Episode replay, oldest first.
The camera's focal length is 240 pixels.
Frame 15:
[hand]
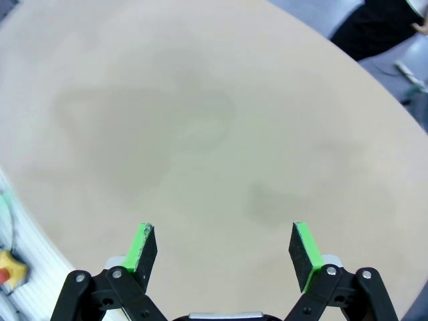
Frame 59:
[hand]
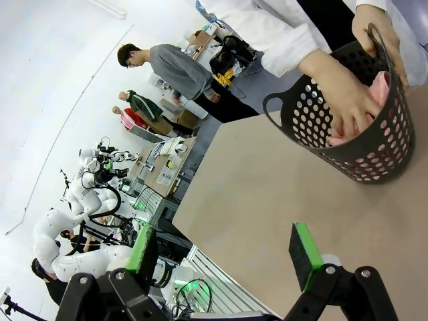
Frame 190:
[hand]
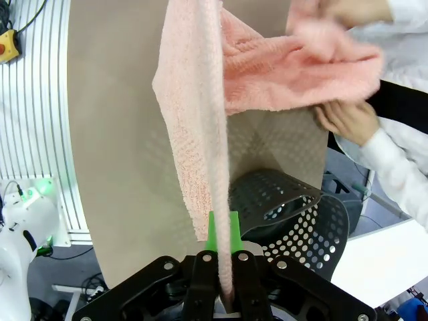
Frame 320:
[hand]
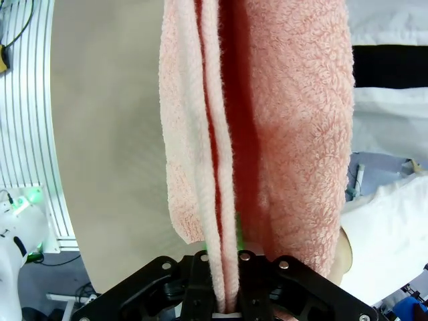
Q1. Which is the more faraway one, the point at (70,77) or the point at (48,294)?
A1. The point at (48,294).

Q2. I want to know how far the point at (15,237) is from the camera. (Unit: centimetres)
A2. 45.5 centimetres.

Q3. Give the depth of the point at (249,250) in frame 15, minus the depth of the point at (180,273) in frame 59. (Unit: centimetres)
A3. -68.3 centimetres.

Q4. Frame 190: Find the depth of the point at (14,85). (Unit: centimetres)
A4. 49.7 centimetres.

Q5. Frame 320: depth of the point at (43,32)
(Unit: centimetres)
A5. 48.8 centimetres.

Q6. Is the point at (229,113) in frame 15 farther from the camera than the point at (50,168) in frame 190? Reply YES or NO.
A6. NO.

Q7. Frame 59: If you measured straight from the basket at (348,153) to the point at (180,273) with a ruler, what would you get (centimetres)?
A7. 92.2 centimetres.

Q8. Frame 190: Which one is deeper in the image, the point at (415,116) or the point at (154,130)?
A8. The point at (154,130).

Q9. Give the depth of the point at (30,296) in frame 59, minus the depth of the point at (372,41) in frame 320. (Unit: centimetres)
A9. 270.9 centimetres.

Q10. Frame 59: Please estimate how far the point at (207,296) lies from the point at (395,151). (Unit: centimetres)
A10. 87.0 centimetres.

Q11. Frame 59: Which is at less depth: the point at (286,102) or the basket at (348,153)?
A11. The basket at (348,153).

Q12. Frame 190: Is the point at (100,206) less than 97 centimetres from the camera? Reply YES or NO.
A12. YES.

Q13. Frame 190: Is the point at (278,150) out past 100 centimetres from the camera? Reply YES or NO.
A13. NO.

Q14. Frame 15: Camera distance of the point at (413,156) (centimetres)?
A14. 33.1 centimetres.

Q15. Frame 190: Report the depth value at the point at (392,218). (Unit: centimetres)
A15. 169.4 centimetres.

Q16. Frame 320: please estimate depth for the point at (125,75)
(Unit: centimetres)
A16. 46.0 centimetres.

